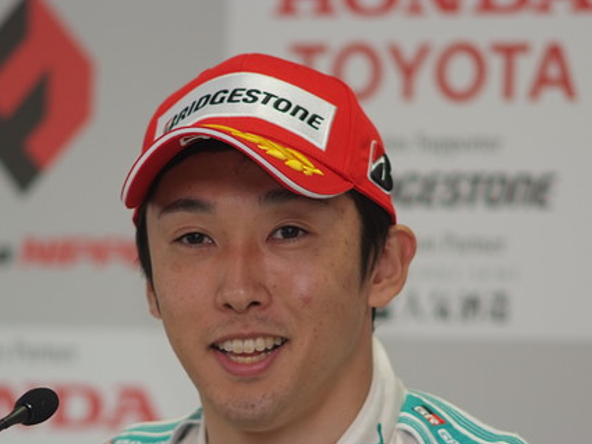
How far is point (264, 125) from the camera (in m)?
4.827
